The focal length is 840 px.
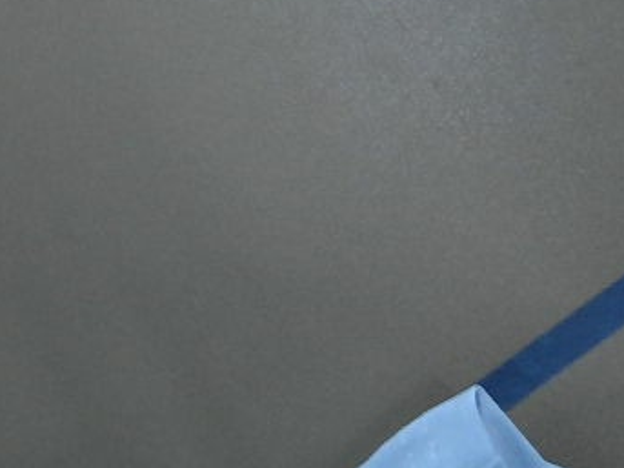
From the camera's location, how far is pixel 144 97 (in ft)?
0.848

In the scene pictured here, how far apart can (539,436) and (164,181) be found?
4.96 inches

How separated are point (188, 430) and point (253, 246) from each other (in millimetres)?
52

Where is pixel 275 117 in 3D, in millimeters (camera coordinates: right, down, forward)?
(-10, -34, 245)

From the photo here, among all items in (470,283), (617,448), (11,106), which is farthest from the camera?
(11,106)

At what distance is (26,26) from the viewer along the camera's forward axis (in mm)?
278

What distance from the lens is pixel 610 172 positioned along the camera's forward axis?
214 mm

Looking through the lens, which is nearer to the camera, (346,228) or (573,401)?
(573,401)

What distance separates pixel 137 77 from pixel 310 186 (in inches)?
2.65

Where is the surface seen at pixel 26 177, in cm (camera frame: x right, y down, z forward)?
(-8.4, -1.7, 26.1)

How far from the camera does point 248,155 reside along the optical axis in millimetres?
243

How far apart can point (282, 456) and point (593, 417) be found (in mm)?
78

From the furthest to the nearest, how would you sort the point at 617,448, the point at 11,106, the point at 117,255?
the point at 11,106
the point at 117,255
the point at 617,448

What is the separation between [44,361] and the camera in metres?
0.241

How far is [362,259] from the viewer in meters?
0.225

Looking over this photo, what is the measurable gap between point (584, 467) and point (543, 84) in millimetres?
102

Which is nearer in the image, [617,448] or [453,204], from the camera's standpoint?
[617,448]

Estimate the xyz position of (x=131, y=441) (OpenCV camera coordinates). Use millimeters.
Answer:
(-47, 55, 228)

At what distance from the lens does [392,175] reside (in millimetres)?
230

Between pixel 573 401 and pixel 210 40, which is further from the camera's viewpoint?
pixel 210 40

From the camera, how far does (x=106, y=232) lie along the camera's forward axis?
0.248 meters

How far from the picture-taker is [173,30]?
0.863 ft

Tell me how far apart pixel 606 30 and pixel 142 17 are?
0.140 m
